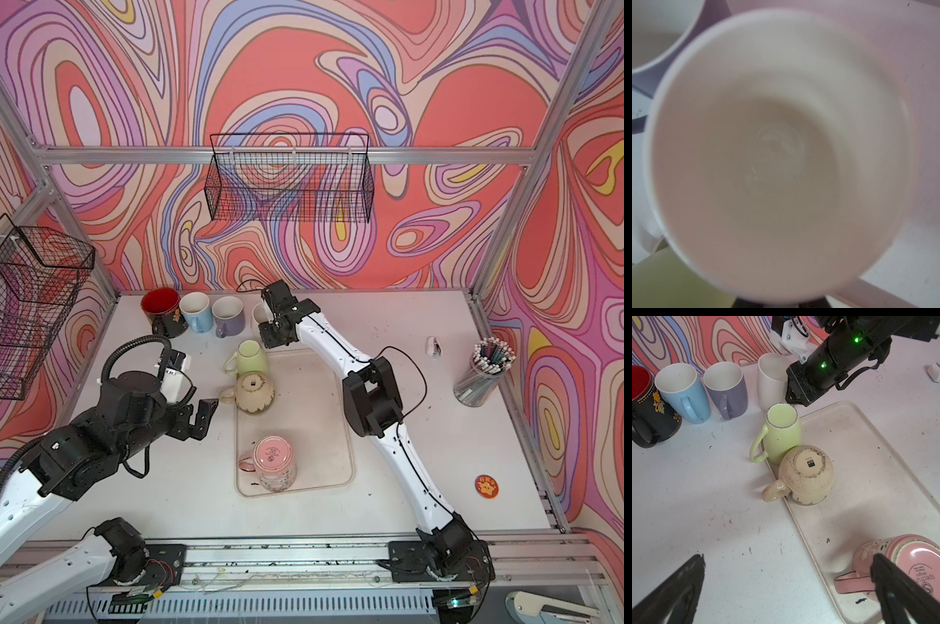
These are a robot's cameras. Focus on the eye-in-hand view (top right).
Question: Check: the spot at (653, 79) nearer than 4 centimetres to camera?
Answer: nope

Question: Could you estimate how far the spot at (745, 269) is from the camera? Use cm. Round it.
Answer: roughly 5 centimetres

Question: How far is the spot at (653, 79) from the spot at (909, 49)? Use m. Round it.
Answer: roughly 0.20 metres

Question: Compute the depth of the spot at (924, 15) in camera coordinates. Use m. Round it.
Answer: roughly 0.16 metres

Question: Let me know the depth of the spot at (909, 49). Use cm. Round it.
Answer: roughly 16 centimetres

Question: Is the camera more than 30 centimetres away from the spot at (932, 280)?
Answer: nope

